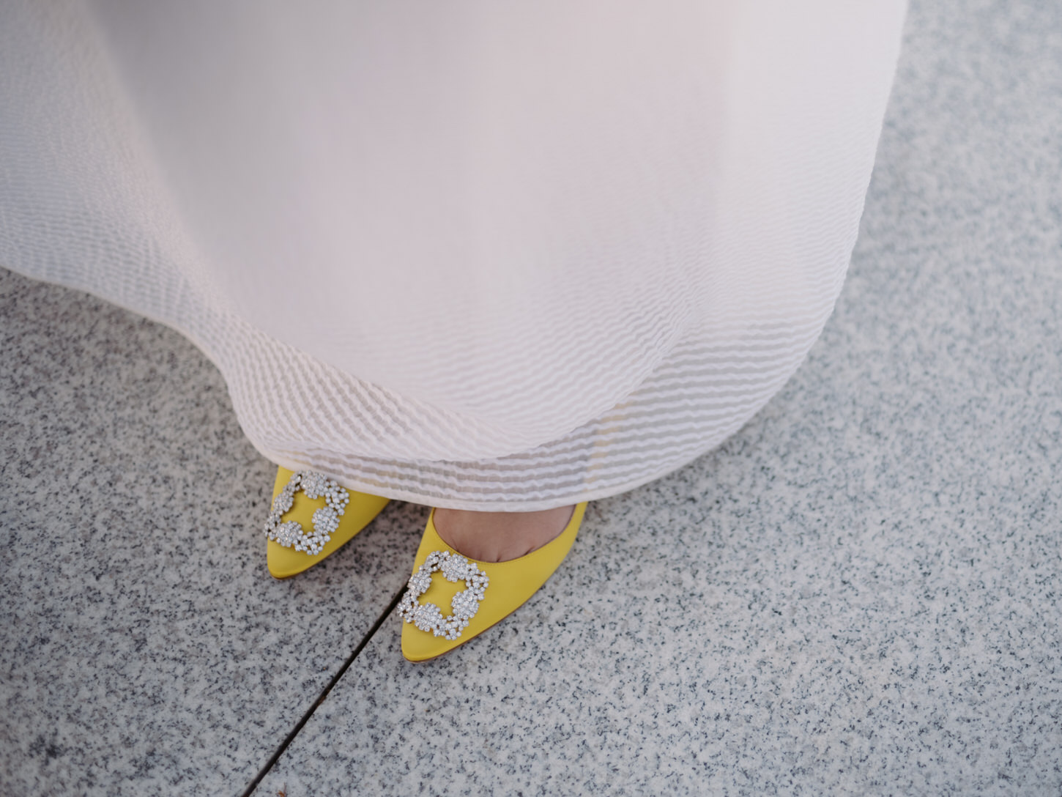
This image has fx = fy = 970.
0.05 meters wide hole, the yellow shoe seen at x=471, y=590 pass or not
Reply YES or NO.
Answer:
NO.
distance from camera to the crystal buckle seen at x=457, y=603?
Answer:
About 0.564 meters.
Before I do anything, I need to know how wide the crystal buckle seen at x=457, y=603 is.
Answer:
About 0.050 meters.
